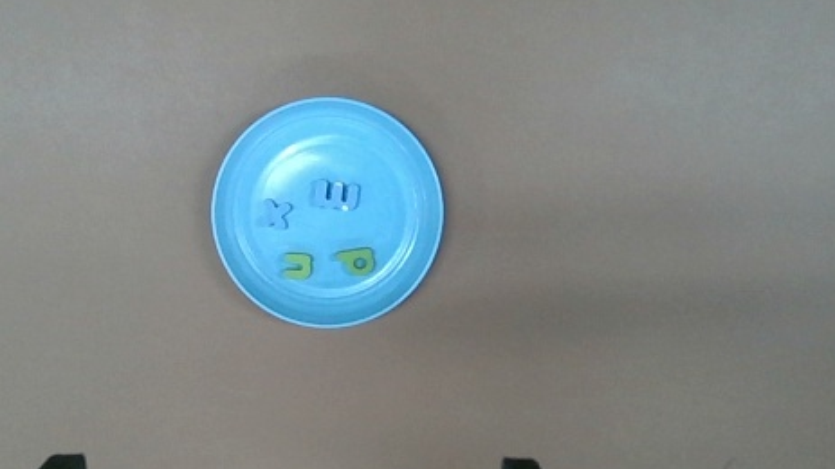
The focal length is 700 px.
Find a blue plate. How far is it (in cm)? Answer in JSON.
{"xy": [325, 199], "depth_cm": 61.8}
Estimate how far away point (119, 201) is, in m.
0.624
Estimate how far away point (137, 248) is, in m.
0.630
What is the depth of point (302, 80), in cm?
61.2
